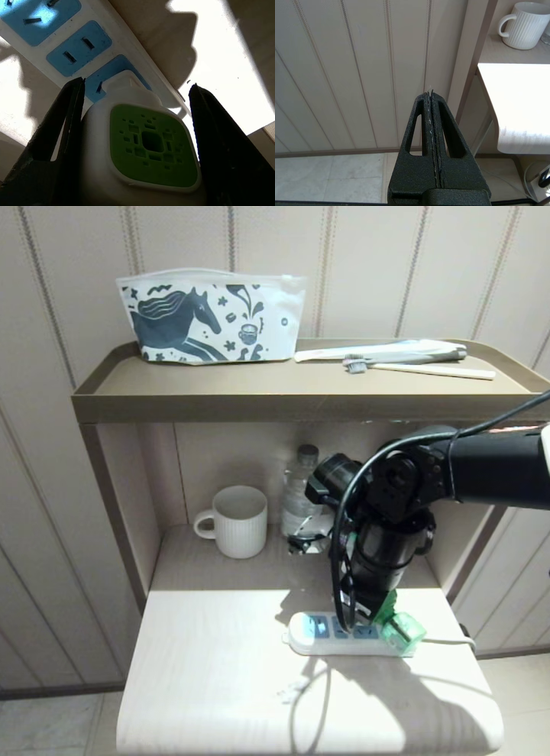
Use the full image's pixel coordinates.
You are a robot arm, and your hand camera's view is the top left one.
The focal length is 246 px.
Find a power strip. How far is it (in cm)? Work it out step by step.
Position in the image: (80, 49)
Opposite edges: (53, 81), (115, 11)
Size in the image = √((115 - 53)² + (81 - 11)²) = 94 px
True size ≈ 5.2 cm
Distance = focal length · true size / size in the image = 246 · 5.2 / 94 = 13.6 cm
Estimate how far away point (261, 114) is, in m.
0.226
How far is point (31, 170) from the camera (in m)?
0.074
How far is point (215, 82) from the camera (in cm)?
19.6
